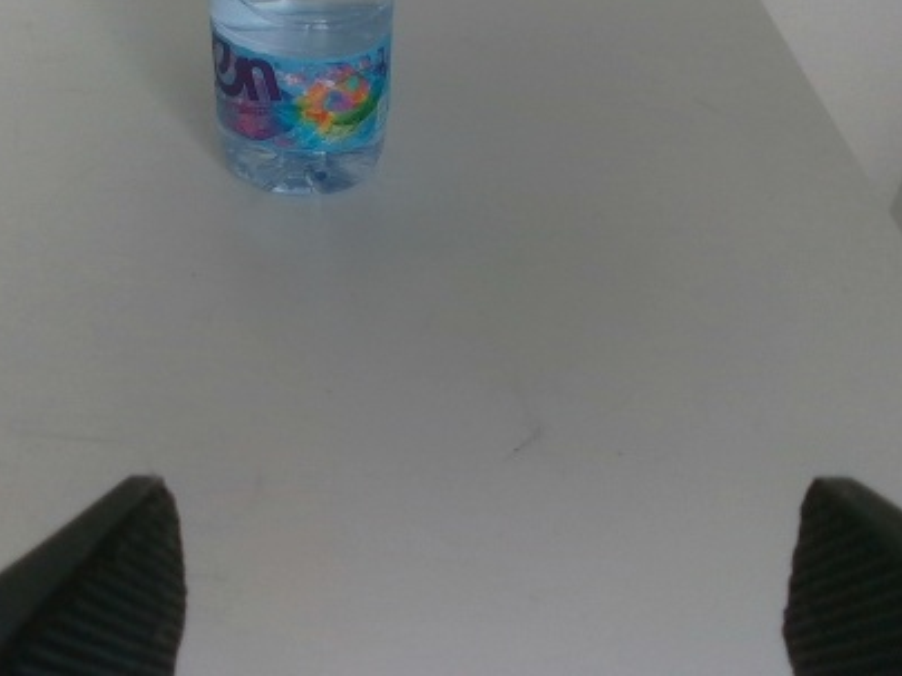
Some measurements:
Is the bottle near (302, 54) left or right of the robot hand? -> Left.
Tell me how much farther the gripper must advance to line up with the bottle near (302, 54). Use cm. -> Roughly 24.4 cm.
